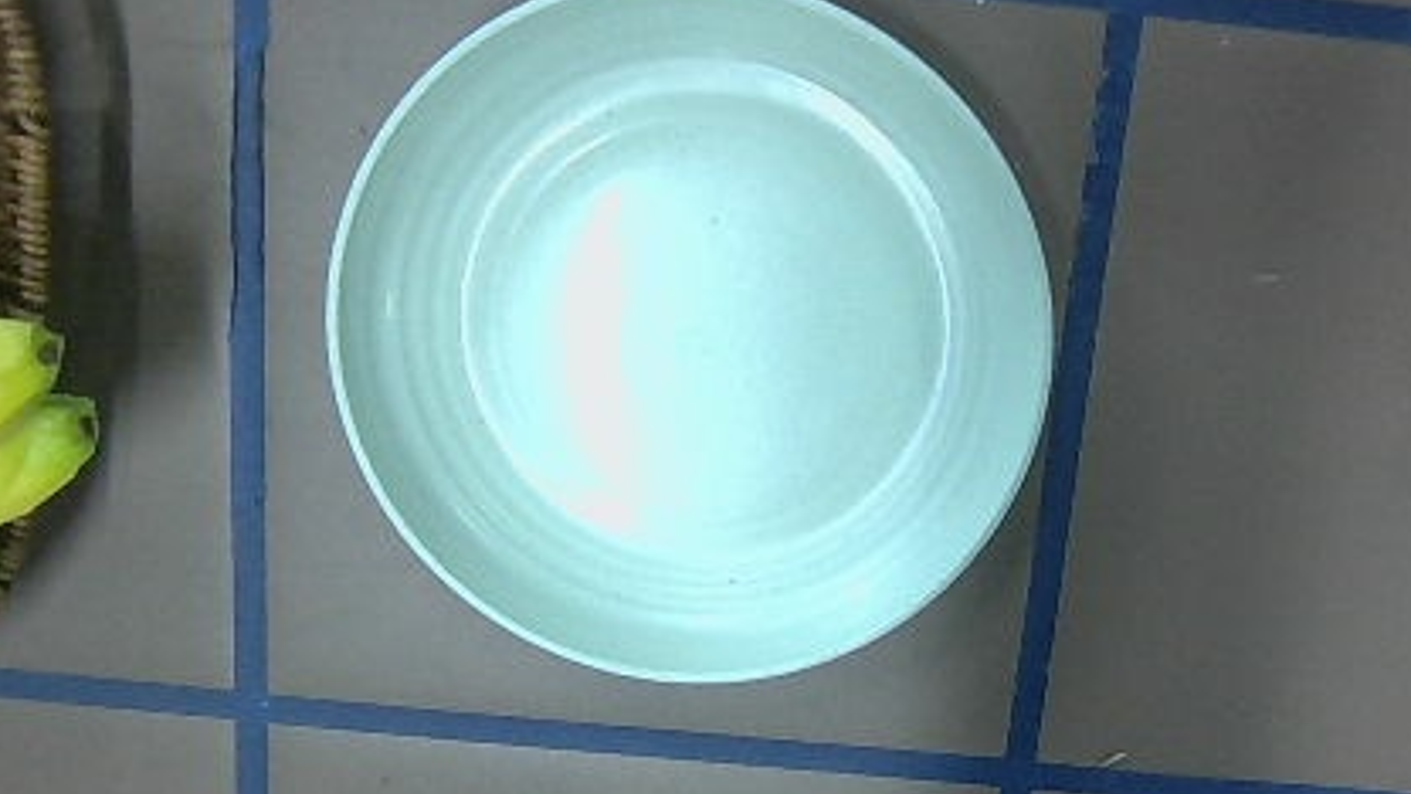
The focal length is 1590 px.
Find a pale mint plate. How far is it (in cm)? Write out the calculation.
Pixel: (690, 313)
Edge pixels: (323, 327), (1053, 327)
Span in pixels = 1053 - 323 = 730 px
Real span ≈ 19.6 cm
Distance = focal length × real span / span in pixels = 1590 × 19.6 / 730 = 42.7 cm
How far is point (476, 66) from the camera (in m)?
0.412
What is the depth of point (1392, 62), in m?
0.436
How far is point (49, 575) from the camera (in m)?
0.473
